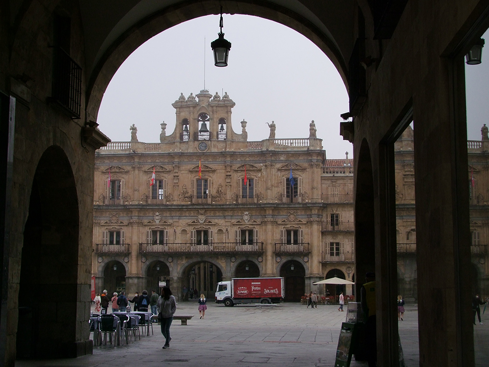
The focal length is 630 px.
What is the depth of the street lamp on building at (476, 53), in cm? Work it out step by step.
Edge pixels: (479, 38), (474, 64)
Real size ~ 19.3 cm
Apparent size = sqrt((479 - 474)**2 + (64 - 38)**2) = 26 px
Distance from the camera = focal length * real size / apparent size = 630 * 19.3 / 26 = 467.7 cm
